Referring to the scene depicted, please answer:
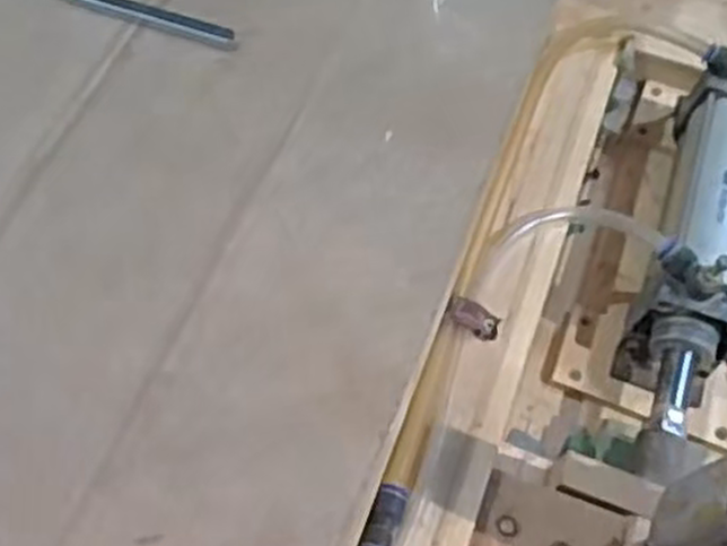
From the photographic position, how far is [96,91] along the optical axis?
51.6 centimetres

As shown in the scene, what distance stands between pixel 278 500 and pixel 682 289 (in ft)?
1.01

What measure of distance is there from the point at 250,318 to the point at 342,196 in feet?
0.30

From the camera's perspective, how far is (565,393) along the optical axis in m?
0.62

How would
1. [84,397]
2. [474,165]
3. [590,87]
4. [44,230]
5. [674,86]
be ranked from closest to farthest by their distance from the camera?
[84,397] → [44,230] → [474,165] → [590,87] → [674,86]

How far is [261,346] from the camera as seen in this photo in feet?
1.44

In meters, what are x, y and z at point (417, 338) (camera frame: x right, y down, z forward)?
(0.026, 0.033, 0.452)

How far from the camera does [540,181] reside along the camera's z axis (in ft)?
1.98

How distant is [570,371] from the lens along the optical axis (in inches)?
24.54

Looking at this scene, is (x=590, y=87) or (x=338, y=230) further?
(x=590, y=87)

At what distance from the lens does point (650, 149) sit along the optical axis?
2.403ft

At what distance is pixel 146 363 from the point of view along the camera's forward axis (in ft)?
1.41

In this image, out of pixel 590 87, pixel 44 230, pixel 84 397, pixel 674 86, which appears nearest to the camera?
pixel 84 397

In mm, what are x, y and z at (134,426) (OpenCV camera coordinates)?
(-109, 73, 411)

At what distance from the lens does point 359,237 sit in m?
0.48

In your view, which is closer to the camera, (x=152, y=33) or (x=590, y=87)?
(x=152, y=33)

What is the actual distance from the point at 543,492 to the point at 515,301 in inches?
4.48

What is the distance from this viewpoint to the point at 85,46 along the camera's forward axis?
52.6 cm

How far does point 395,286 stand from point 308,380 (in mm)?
69

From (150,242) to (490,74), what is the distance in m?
0.23

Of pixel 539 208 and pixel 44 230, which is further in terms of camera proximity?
pixel 539 208

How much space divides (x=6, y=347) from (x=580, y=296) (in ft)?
1.34

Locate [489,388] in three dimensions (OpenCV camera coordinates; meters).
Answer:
(0.071, 0.067, 0.525)
